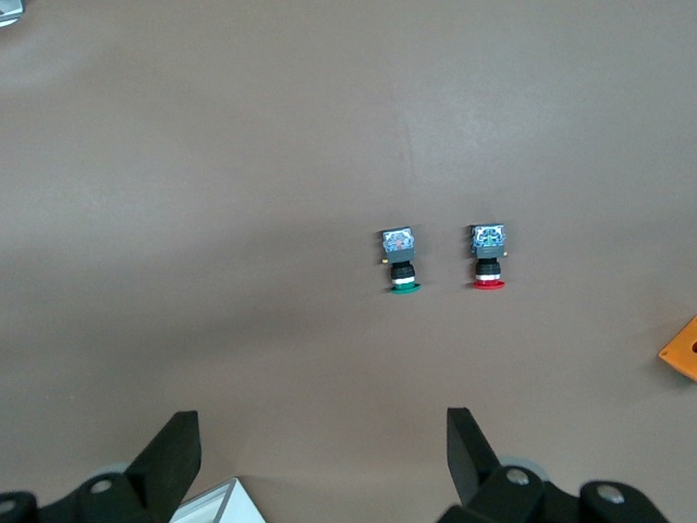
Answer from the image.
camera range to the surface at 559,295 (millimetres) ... 530
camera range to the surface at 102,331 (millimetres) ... 565
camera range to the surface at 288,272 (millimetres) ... 539
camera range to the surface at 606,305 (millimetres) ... 530
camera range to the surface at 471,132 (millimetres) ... 498
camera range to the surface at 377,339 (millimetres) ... 551
